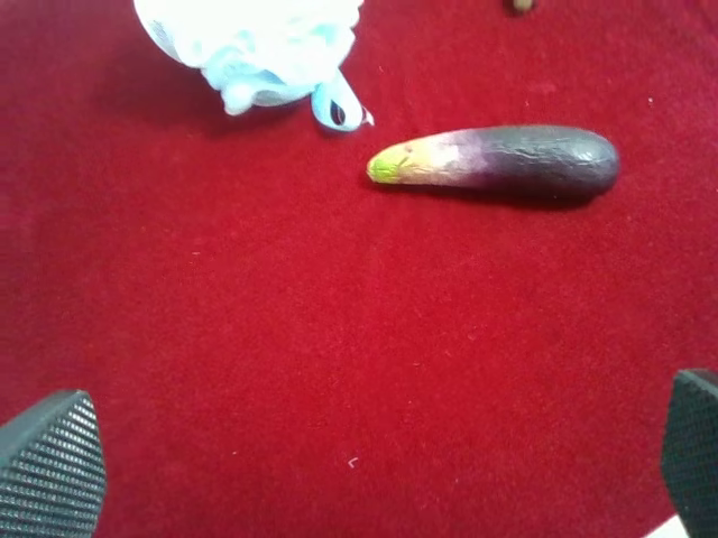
Ranking the spot at pixel (600, 465) and the spot at pixel (576, 267) by depth, the farther comes out as the spot at pixel (576, 267).
Looking through the camera, the spot at pixel (542, 98) is about 50.1 cm away.
The spot at pixel (405, 184) lies at a distance from the spot at pixel (542, 98) of about 12.5 cm.
From the lens, the spot at pixel (301, 196) is about 46.8 cm away.
The depth at the spot at pixel (3, 122) is 51.4 cm.
Measured point to point, the spot at pixel (576, 267) and the spot at pixel (600, 465) are 12.3 cm apart.
